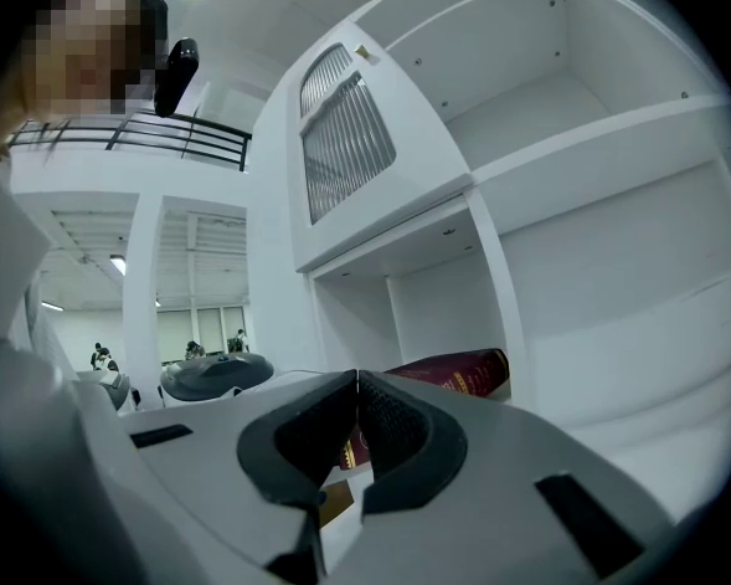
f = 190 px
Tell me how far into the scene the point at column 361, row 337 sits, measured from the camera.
37.3 centimetres.
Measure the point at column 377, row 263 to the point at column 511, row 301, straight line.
20.3 centimetres.
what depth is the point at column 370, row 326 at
40.0 centimetres.
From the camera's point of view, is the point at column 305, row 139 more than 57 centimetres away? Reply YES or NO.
NO.
